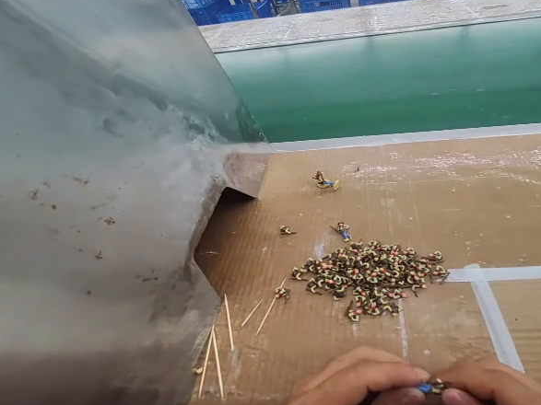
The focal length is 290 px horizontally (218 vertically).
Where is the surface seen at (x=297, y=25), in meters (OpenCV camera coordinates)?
(0.083, -0.800, 0.917)

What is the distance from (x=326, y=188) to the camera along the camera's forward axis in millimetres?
381

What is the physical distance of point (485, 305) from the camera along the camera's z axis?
0.238 m

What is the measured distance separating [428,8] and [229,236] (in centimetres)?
111.9

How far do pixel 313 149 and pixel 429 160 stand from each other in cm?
17.8

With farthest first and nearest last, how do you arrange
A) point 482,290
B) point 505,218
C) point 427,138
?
point 427,138 > point 505,218 > point 482,290

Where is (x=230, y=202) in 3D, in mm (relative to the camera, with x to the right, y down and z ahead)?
(-49, -4, 430)

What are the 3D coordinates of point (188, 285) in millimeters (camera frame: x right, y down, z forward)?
(-63, 90, 291)

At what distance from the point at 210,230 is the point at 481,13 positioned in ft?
3.446

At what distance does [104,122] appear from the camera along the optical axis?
21.6cm

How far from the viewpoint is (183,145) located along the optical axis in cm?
28.2

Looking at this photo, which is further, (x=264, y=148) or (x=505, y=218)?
(x=264, y=148)

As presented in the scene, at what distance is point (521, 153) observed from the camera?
0.314 m

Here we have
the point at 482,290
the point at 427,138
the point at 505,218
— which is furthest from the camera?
the point at 427,138

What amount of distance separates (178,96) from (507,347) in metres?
0.384

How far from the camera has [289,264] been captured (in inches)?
13.15

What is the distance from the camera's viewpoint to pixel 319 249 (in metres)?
0.331

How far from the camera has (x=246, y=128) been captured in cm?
38.4

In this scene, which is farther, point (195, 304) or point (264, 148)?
point (264, 148)

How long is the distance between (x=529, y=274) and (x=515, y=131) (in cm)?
26.2

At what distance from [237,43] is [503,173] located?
974mm

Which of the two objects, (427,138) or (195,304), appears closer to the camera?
(195,304)

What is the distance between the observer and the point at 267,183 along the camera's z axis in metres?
0.432
